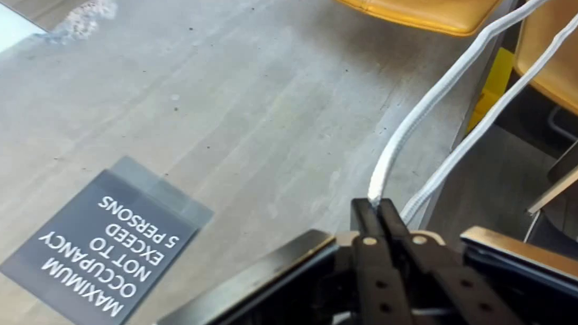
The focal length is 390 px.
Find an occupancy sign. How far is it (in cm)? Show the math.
Position in the image: (109, 248)
Endpoints: (62, 207), (156, 283)
Apparent size = √((156 − 62)² + (283 − 207)²) = 121 px
Real size ≈ 16.6 cm
Depth = focal length × real size / apparent size = 390 × 16.6 / 121 = 53.5 cm
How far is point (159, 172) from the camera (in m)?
0.582
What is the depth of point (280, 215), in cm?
59.2
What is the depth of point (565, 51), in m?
0.615
